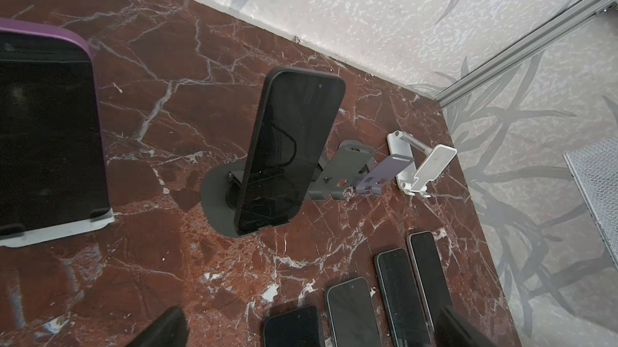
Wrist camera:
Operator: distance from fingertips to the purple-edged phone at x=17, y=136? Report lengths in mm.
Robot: Around 173mm.
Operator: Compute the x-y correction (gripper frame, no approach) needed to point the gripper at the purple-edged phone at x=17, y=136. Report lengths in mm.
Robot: Left by 152mm and up by 43mm.
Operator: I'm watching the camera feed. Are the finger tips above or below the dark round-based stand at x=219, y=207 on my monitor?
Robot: Below.
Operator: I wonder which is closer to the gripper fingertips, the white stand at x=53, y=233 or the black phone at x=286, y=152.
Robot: The black phone.
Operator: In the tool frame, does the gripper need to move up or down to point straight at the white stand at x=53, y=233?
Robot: Down.
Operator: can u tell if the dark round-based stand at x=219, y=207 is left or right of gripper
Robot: Left.
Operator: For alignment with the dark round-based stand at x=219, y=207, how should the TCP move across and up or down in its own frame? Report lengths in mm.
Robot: Left by 98mm and down by 70mm.
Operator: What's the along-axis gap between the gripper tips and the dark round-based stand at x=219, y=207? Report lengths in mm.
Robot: Around 180mm.
